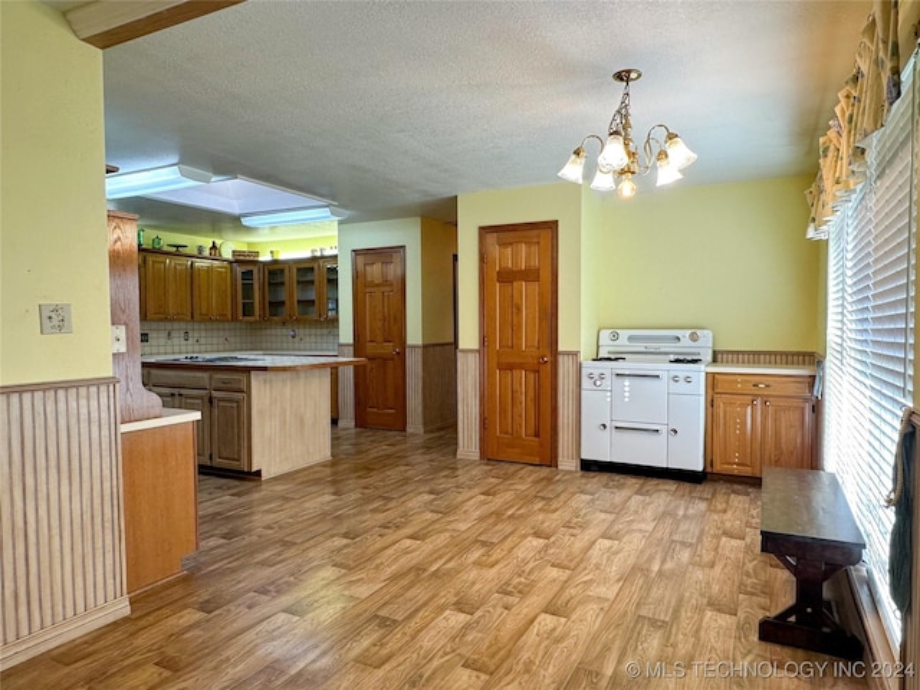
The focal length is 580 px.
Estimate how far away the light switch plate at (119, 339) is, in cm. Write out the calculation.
Edges: (118, 324), (119, 354)
Physical size ≈ 13.9 cm
Apparent size = √((119 - 118)² + (354 - 324)²) = 30 px
Depth = focal length × physical size / apparent size = 580 × 13.9 / 30 = 268.7 cm
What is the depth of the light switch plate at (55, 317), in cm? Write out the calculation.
Edges: (39, 319), (72, 319)
Physical size ≈ 12.2 cm
Apparent size = 72 - 39 = 33 px
Depth = focal length × physical size / apparent size = 580 × 12.2 / 33 = 214.4 cm
